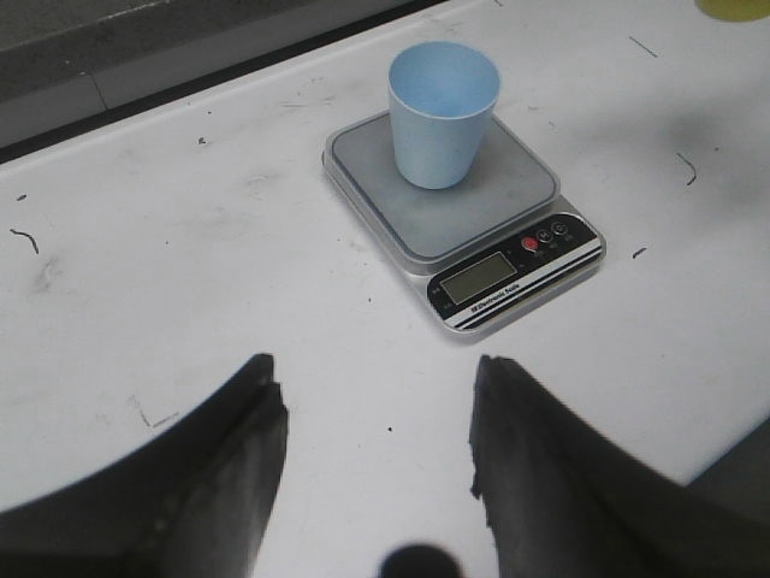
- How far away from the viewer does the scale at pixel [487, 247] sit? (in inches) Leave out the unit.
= 16.9
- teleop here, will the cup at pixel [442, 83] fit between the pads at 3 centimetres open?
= No
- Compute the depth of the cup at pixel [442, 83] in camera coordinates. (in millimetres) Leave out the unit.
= 423
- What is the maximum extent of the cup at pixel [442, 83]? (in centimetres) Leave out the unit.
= 10.0
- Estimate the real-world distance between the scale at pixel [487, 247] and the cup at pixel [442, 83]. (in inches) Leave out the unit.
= 4.8
